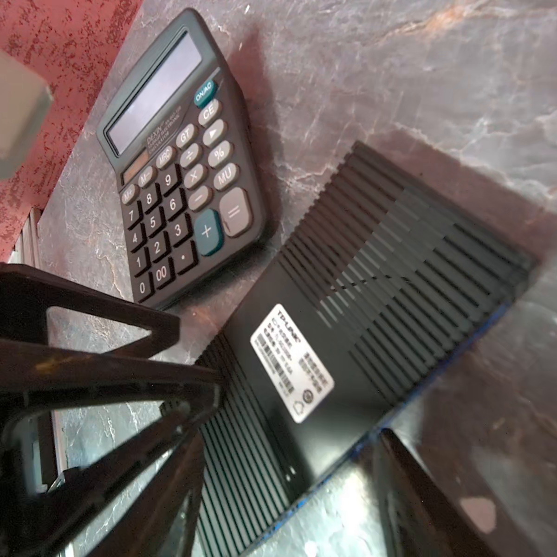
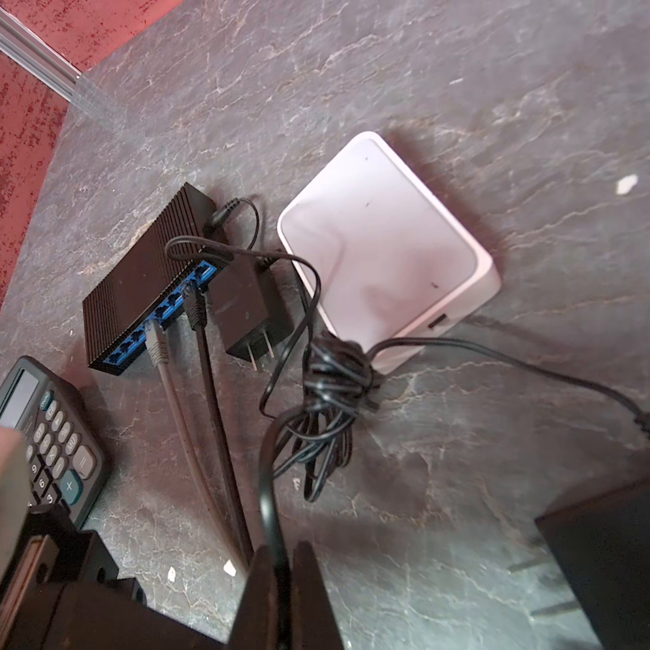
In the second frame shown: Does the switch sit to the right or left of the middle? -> left
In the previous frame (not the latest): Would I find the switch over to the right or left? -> right
